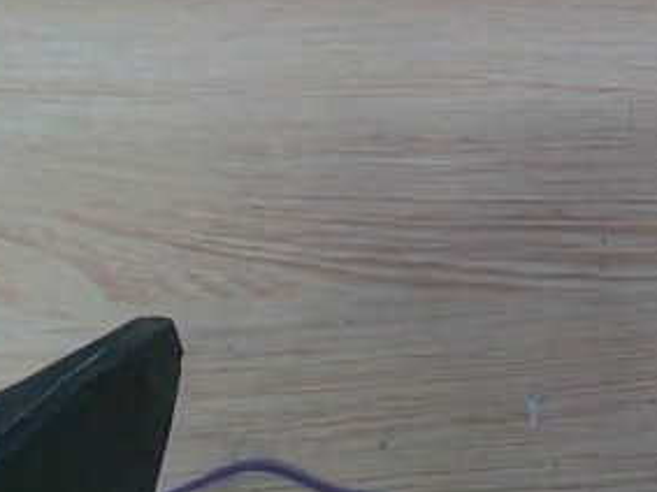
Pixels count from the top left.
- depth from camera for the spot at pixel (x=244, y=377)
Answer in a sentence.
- The distance between the lens and the spot at pixel (x=244, y=377) is 22.4 cm.
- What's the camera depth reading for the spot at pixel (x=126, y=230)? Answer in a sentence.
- From the look of it, the spot at pixel (x=126, y=230) is 24.5 cm from the camera.
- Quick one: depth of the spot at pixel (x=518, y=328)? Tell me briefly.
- The spot at pixel (x=518, y=328) sits 22.0 cm from the camera.
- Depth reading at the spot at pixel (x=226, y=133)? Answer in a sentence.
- The spot at pixel (x=226, y=133) lies at roughly 25.4 cm from the camera.
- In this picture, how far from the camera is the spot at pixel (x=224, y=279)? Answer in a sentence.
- The range from the camera to the spot at pixel (x=224, y=279) is 23.6 cm.
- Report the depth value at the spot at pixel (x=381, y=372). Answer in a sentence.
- Seen from the camera, the spot at pixel (x=381, y=372) lies at a depth of 22.0 cm.
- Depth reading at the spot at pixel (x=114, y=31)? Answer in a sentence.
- The distance from the camera to the spot at pixel (x=114, y=31) is 27.3 cm.
